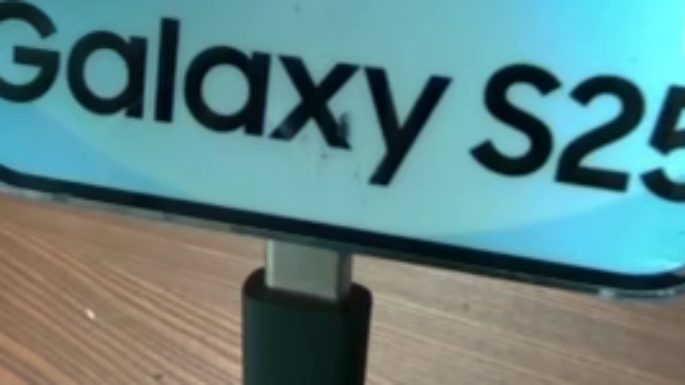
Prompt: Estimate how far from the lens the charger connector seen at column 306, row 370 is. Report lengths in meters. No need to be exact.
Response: 0.08 m

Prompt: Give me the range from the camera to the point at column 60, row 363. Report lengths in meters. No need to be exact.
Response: 0.50 m

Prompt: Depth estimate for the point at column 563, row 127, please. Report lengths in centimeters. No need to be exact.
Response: 6 cm

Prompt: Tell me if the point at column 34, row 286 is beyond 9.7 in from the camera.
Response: yes

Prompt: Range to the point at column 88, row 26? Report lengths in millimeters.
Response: 67 mm

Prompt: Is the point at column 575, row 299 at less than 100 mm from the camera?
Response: no

